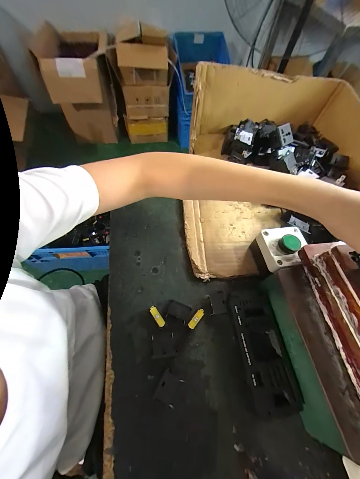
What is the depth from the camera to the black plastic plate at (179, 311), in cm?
28.5
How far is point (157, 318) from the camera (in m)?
0.264
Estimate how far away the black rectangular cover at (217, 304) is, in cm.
29.6
